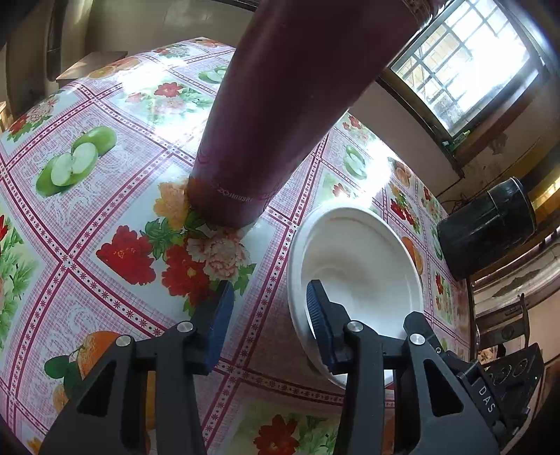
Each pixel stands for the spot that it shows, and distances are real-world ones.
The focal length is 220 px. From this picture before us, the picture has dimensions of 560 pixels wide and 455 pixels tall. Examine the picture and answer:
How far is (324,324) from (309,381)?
7.7 centimetres

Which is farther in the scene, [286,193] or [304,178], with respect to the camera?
[304,178]

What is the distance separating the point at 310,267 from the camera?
0.497 ft

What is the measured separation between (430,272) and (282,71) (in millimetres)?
354

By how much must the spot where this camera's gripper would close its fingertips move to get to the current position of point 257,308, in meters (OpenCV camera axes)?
(-0.008, 0.016, 0.003)

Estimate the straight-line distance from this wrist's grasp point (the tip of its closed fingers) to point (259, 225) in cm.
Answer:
5.3

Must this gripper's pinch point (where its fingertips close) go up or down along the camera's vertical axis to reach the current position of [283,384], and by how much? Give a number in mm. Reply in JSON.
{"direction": "down", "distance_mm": 66}

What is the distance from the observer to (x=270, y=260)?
0.16m

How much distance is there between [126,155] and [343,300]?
210 millimetres

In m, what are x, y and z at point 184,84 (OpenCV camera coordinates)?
(-0.106, -0.183, 0.212)

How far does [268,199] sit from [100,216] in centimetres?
11.5

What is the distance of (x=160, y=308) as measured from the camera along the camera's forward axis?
0.11m

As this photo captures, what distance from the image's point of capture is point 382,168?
350 millimetres

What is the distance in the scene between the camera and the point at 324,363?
72 mm

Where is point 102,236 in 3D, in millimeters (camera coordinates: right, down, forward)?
(-105, 4, 106)

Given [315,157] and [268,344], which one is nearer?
[268,344]

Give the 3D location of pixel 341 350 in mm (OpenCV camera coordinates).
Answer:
(27, 45, 69)

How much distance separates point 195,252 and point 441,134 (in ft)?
4.43

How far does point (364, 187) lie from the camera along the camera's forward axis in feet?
0.91

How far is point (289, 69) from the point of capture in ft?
0.22

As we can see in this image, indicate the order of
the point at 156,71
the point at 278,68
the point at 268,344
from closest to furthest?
the point at 278,68 < the point at 268,344 < the point at 156,71

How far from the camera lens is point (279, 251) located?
16.3 centimetres

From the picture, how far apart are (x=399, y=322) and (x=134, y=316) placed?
0.19m

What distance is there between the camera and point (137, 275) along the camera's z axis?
10.8cm

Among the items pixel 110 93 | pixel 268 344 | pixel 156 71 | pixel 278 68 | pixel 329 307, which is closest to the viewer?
pixel 278 68

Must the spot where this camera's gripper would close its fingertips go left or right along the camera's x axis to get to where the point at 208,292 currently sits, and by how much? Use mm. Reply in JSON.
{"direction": "left", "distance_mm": 37}
